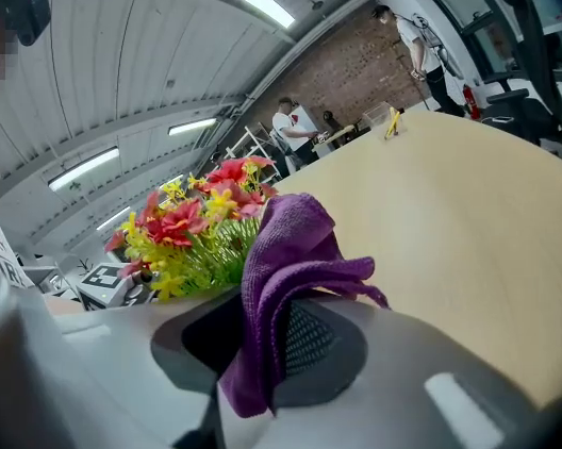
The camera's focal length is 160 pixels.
Q1. camera to pixel (336, 103) longer than camera to the cloth @ (292, 239)?
1) No 2) Yes
A1. 2

Q2. Which one is deeper in the image, pixel (278, 119) or pixel (336, 122)?
1) pixel (336, 122) 2) pixel (278, 119)
A2. 1

Q3. What's the 3D distance pixel (336, 122) to the cloth @ (292, 239)?
1) 3.3 m 2) 1.7 m
A3. 1

Q4. Work out which of pixel (370, 263) and pixel (386, 80) is closer to the camera.
1) pixel (370, 263) 2) pixel (386, 80)
A4. 1

Q5. What's the camera's distance to pixel (267, 81)?
1) 2.8 m 2) 1.8 m 3) 1.2 m
A5. 1

